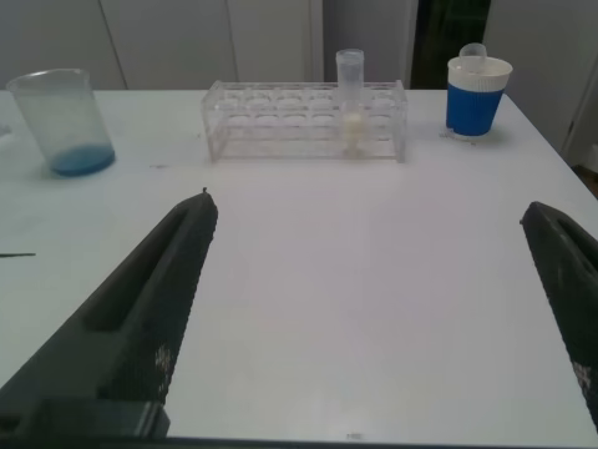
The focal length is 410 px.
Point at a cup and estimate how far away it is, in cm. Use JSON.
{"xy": [479, 75], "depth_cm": 47.8}
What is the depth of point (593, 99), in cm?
150.3
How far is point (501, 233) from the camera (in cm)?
38.6
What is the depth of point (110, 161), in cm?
49.7
